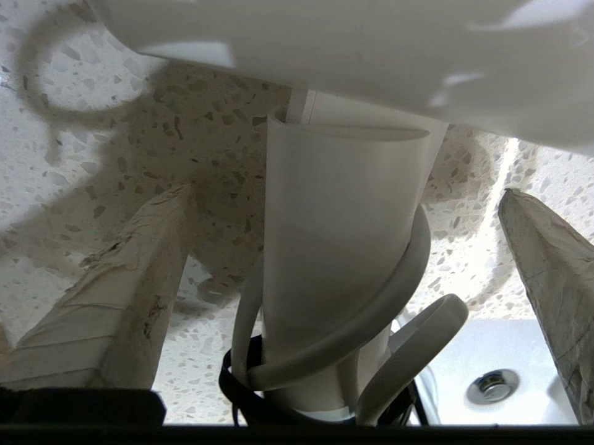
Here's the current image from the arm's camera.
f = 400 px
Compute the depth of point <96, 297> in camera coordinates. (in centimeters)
8.5 cm
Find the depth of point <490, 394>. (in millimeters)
205 mm
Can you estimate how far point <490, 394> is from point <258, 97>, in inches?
7.5 in
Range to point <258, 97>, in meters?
0.128 m
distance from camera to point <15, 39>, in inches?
4.6 in
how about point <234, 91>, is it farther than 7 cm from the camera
yes
